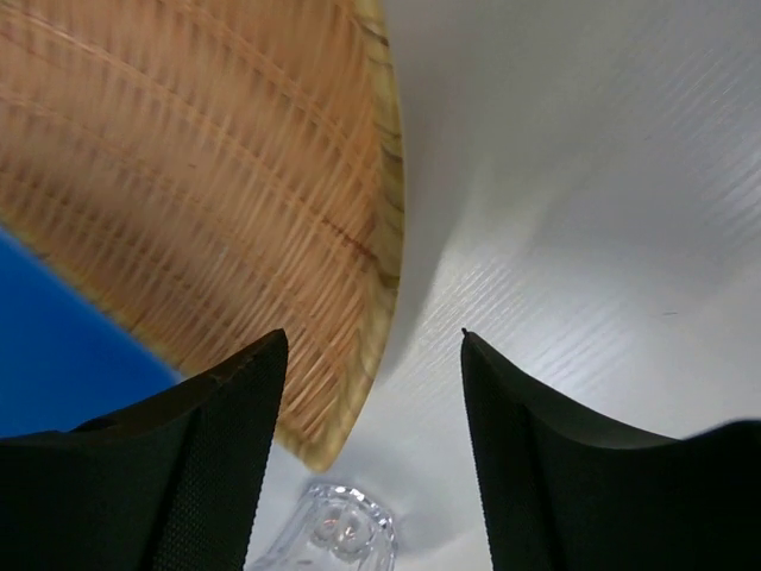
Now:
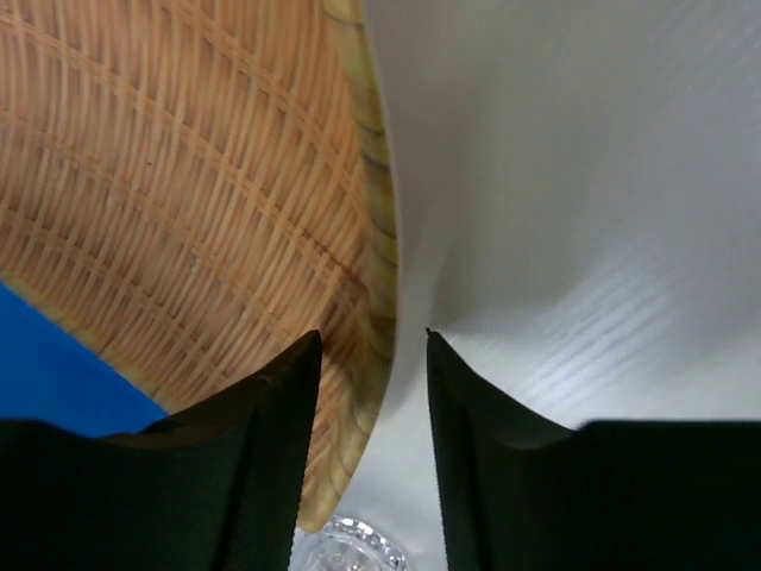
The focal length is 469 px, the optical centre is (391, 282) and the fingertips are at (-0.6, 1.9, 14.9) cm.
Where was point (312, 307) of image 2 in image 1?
[326, 281]
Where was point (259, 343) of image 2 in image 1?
[277, 316]
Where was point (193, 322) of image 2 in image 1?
[217, 301]
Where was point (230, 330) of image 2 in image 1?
[250, 306]
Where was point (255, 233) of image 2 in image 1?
[279, 223]
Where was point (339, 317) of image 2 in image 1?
[350, 284]
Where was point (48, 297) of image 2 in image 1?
[87, 280]
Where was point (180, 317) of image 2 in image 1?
[205, 297]
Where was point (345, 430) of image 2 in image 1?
[353, 377]
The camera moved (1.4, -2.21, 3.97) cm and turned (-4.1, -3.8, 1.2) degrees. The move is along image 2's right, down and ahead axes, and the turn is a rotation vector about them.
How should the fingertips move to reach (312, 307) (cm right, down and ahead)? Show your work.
In image 1: (326, 281)
Lens distortion: small
With the camera's turn undone = (326, 281) rotated by (4.1, 3.8, -1.2) degrees = (357, 249)
Disparity in y = 249 - 307 = -58 px
Pixels from centre = 249 - 282 = -33 px
Depth = (focal length × move down - pixels from centre × move ahead) / disparity = (469 × (-2.21) - (-33) × 3.97) / (-58) = (-1036.49 - (-131.01)) / (-58) = -905.48 / (-58) = 15.6 cm
Right of the camera = (x - centre x) × depth / focal length = (312 - 391) × 15.6 / 469 = -2.6 cm
Down from the camera = (y - centre y) × depth / focal length = (307 - 282) × 15.6 / 469 = 0.8 cm
From the fingertips = (right, down, depth) - fingertips = (-2.6, 0.8, 15.6) - (-0.6, 1.9, 14.9) = (-2.0, -1.1, 0.7) cm
Would the fingertips close on that exact spot? maybe
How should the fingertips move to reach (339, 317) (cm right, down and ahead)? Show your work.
In image 1: (350, 284)
Lens distortion: small
With the camera's turn undone = (350, 284) rotated by (4.1, 3.8, -1.2) degrees = (381, 251)
Disparity in y = 251 - 317 = -66 px
Pixels from centre = 251 - 282 = -31 px
Depth = (focal length × move down - pixels from centre × move ahead) / disparity = (469 × (-2.21) - (-31) × 3.97) / (-66) = (-1036.49 - (-123.07)) / (-66) = -913.42 / (-66) = 13.8 cm
Right of the camera = (x - centre x) × depth / focal length = (339 - 391) × 13.8 / 469 = -1.5 cm
Down from the camera = (y - centre y) × depth / focal length = (317 - 282) × 13.8 / 469 = 1.0 cm
From the fingertips = (right, down, depth) - fingertips = (-1.5, 1.0, 13.8) - (-0.6, 1.9, 14.9) = (-0.9, -0.9, -1.1) cm
Would the fingertips close on that exact spot? maybe
